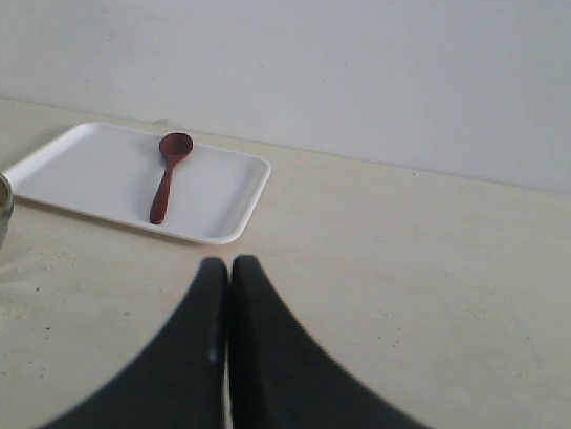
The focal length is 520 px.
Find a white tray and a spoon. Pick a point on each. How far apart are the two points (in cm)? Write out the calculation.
White tray: at (100, 171), depth ≈ 59.1 cm
Spoon: at (176, 145), depth ≈ 64.7 cm
Offset in the image plane ≈ 8.7 cm
Depth offset = 64.7 − 59.1 = 5.6 cm
Straight-line distance = √(offset in the image plane² + depth offset²) = √(8.7² + 5.6²) = 10.3 cm
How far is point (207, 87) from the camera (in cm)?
69.2
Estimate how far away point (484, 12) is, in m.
0.577
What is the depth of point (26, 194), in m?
0.528
